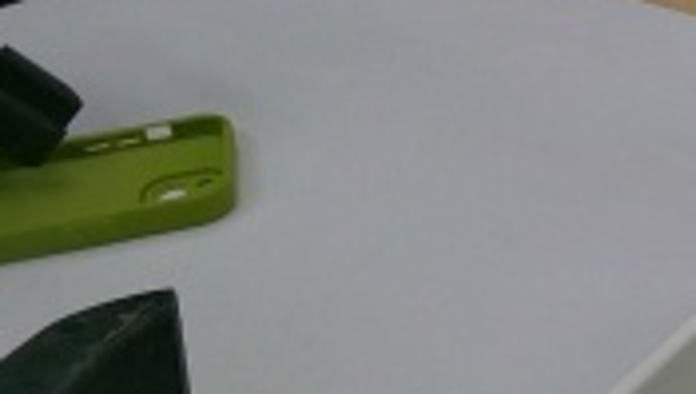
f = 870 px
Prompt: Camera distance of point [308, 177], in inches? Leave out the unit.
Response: 15.2

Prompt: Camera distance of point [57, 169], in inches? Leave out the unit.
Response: 16.7

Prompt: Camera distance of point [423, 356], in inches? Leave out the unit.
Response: 10.9

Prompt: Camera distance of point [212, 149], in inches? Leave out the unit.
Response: 16.4

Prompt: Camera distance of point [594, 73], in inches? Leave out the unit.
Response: 16.8

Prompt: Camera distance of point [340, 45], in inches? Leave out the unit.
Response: 19.9

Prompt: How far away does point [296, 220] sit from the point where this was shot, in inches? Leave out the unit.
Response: 14.2

